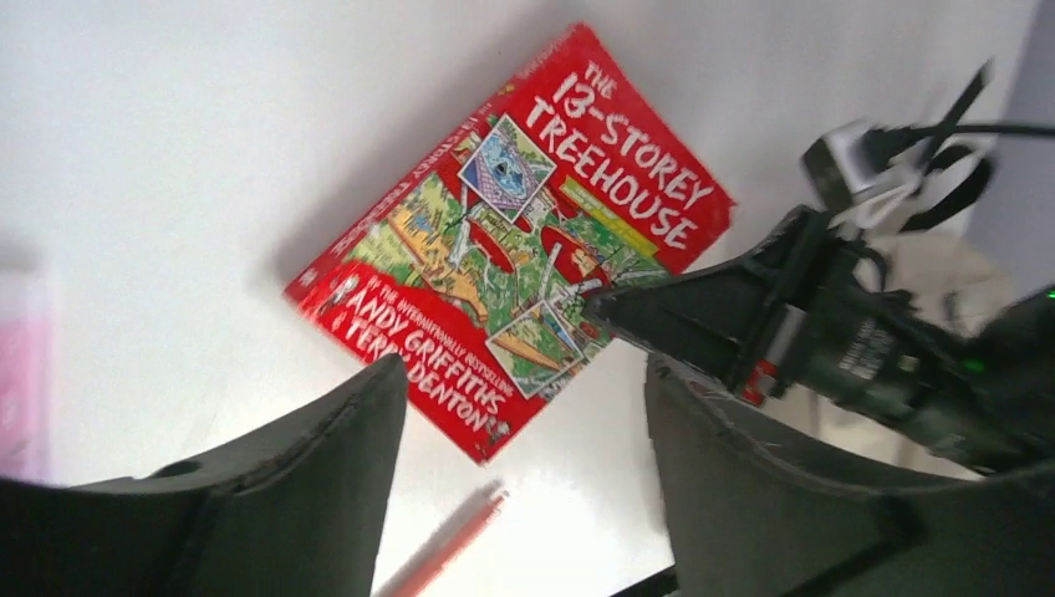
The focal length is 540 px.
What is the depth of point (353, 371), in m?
0.275
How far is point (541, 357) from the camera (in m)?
0.285
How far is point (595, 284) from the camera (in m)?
0.286
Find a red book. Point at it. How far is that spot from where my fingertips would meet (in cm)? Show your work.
Where the fingertips would meet: at (524, 364), depth ≈ 14.9 cm
Red book: at (561, 204), depth ≈ 27.5 cm
Ahead = object depth − fingertip depth = 27.5 − 14.9 = 12.6 cm
Right of the fingertips ≈ 1.8 cm
Down from the fingertips ≈ -6.7 cm
Straight-line distance = √(ahead² + right² + down²) = √(12.6² + 1.8² + (-6.7)²) = 14.4 cm
